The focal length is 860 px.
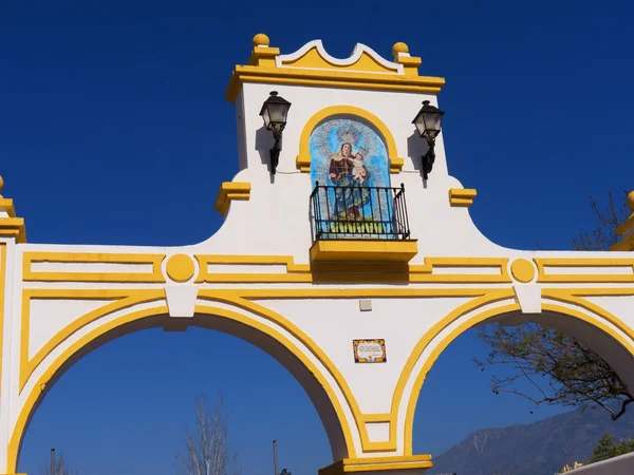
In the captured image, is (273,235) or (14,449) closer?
(14,449)

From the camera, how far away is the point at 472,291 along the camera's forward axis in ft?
37.0

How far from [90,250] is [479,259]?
503cm

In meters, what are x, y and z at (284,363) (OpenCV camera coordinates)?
(-0.41, 1.61, 10.92)

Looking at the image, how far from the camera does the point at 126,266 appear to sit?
33.6 feet

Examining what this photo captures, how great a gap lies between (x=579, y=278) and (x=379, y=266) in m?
2.84

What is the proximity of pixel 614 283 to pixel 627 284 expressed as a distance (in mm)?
197

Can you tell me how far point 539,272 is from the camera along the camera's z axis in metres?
11.6

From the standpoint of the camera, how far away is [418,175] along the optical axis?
11.8m

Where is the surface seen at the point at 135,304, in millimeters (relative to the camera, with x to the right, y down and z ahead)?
(-2132, 789, 10086)

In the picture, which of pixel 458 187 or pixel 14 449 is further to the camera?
pixel 458 187

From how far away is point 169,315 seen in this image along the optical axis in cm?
1019

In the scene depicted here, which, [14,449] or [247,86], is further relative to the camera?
[247,86]

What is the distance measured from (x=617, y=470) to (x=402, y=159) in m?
5.07

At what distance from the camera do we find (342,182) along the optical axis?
11508mm

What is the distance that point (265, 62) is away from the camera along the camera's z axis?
11805 millimetres

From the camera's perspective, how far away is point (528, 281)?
452 inches

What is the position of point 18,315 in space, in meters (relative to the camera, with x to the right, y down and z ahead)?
(-3.37, 0.88, 9.69)

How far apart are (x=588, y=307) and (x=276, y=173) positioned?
454 centimetres

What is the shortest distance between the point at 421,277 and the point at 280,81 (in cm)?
329

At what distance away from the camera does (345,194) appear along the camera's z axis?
37.2 feet
